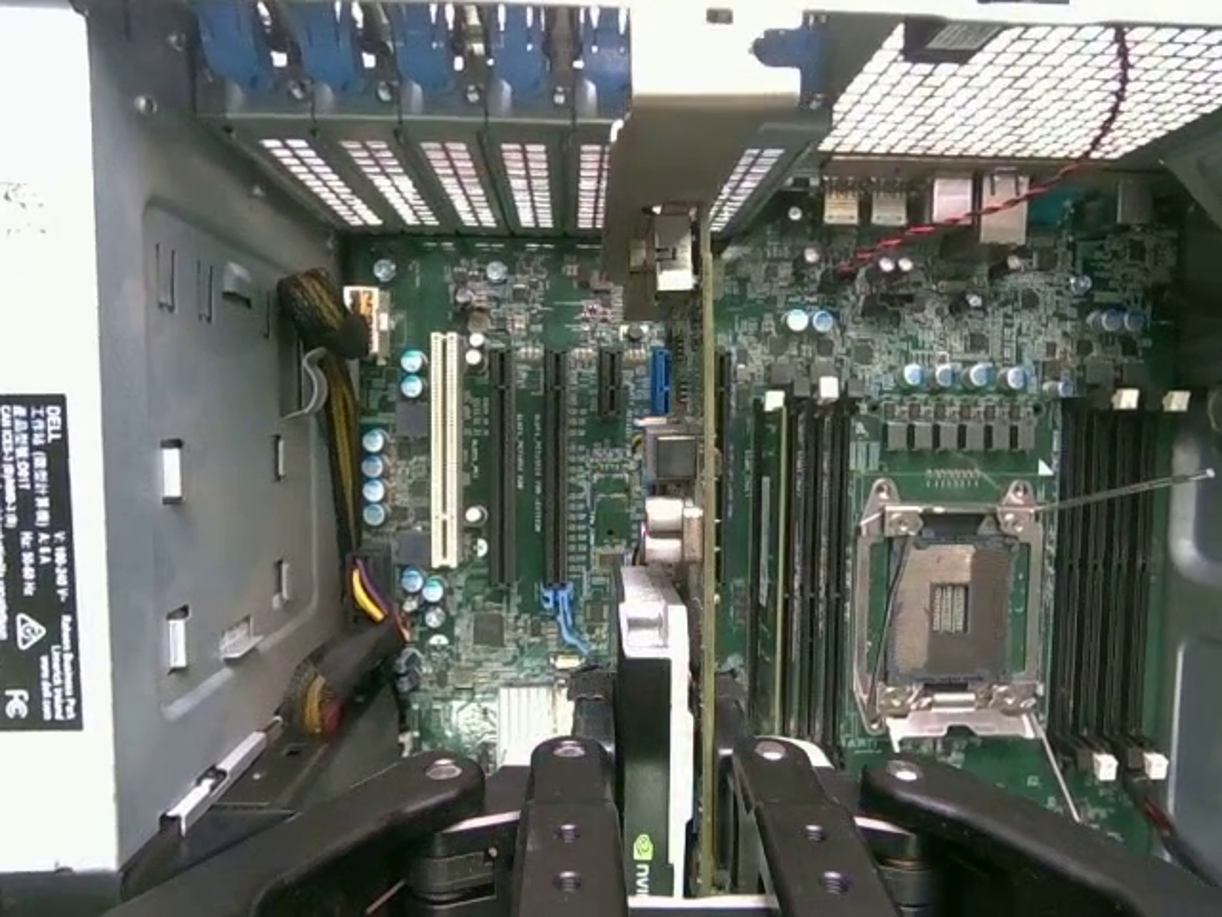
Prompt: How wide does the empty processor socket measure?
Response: ~8 cm

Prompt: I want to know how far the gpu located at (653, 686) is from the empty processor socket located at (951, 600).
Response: ~22 cm

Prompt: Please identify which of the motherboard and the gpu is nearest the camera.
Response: The gpu

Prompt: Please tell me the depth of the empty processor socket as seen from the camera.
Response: ~30 cm

